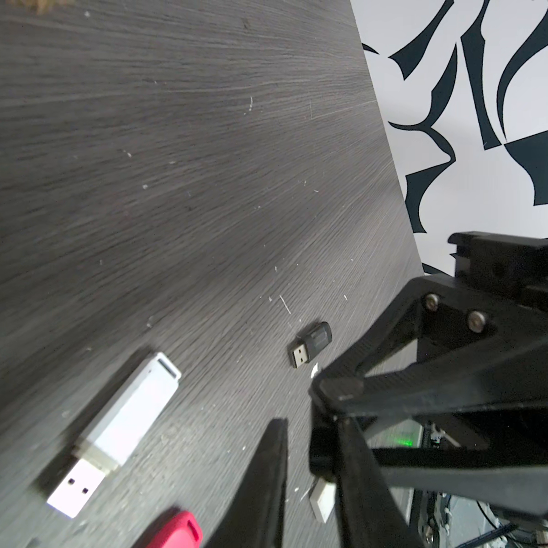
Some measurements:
In the real world, how wide is the white drive near (125, 427)? Answer in centimeters. Reply in plain English. Answer: Close to 1.9cm.
How far away from the viewer does the white drive near (125, 427) sit? Answer in centimeters. Reply in plain English. Answer: 11.5cm, roughly.
Please tell me the depth of the black drive near (310, 344) as seen from the camera. Answer in centimeters. Reply in plain English. Answer: Approximately 22.9cm.
